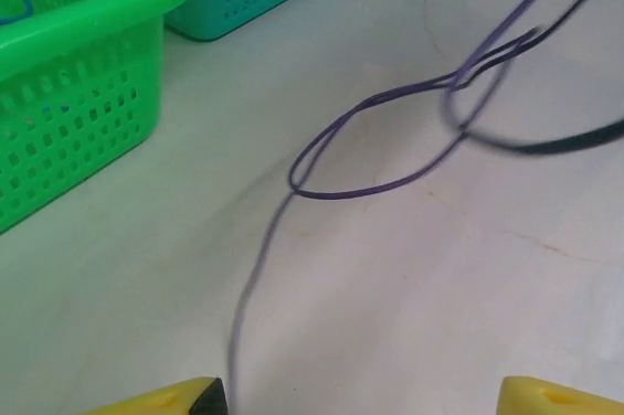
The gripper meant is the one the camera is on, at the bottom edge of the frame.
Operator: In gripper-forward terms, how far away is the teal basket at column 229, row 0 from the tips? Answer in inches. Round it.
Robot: Around 10 inches forward.
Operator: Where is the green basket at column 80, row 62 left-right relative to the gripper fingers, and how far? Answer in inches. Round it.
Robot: 4 inches to the left.
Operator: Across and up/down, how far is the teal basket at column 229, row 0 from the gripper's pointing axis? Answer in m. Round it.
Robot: It's 0.09 meters to the left and 0.09 meters up in the gripper's frame.
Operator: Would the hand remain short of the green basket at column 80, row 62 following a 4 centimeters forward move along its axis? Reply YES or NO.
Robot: YES.
